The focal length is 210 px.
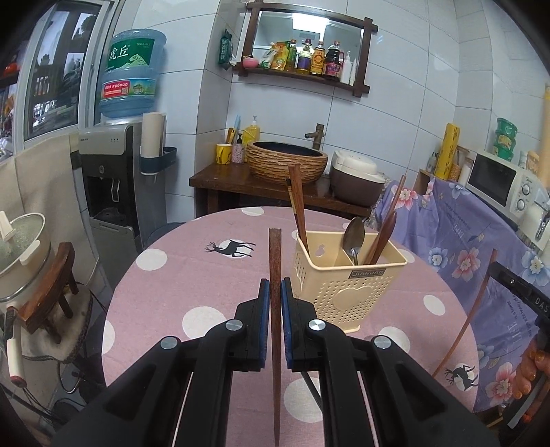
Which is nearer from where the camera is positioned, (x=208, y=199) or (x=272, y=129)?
(x=208, y=199)

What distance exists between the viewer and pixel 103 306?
843 mm

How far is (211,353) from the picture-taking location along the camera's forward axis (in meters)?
0.06

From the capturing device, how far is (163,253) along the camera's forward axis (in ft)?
1.32

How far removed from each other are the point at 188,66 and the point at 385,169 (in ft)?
4.05

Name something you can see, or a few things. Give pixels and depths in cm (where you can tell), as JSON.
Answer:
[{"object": "water dispenser", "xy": [113, 179]}, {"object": "metal spoon", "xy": [354, 237], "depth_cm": 26.8}, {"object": "pink dotted tablecloth", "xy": [193, 275], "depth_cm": 36.9}, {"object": "cream perforated utensil holder", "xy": [347, 285], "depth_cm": 22.9}, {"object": "rice cooker", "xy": [358, 179], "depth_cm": 74.6}, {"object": "woven basin", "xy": [287, 162]}]

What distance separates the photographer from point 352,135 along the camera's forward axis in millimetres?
1098

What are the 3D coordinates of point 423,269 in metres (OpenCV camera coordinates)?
(0.424, 0.112, 0.491)

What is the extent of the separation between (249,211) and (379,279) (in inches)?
17.87

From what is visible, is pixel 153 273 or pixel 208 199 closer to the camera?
pixel 153 273

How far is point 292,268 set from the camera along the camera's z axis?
43.5 centimetres

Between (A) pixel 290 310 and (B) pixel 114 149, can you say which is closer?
(A) pixel 290 310

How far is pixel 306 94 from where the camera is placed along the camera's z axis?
3.293ft

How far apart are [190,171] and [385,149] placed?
3.678 feet

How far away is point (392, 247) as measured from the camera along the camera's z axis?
10.35 inches

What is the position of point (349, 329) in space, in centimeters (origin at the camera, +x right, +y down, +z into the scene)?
(12.2, 16.3, 30.5)

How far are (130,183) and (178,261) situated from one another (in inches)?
19.20

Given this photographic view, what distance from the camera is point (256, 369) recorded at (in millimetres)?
65
